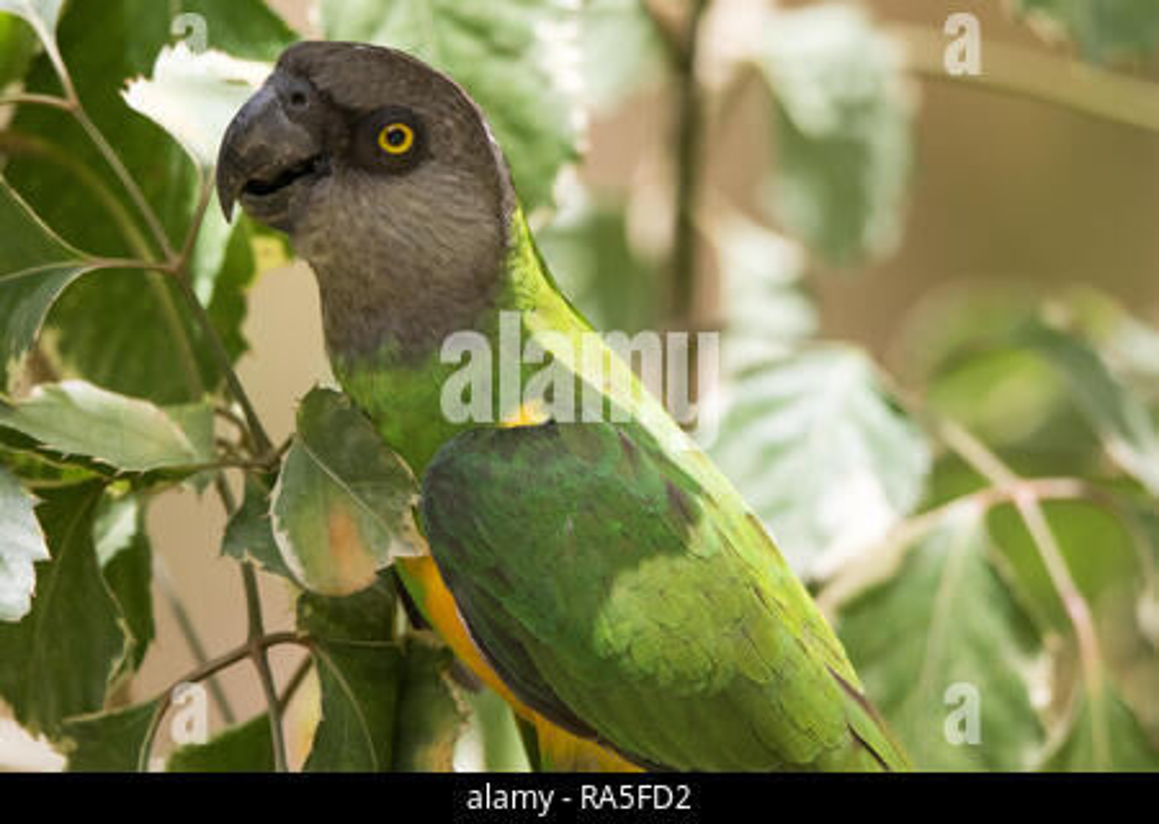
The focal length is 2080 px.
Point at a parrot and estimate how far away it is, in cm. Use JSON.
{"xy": [531, 485], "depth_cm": 36.0}
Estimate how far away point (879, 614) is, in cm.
46.3
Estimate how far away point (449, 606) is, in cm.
36.6
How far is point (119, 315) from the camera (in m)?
0.394
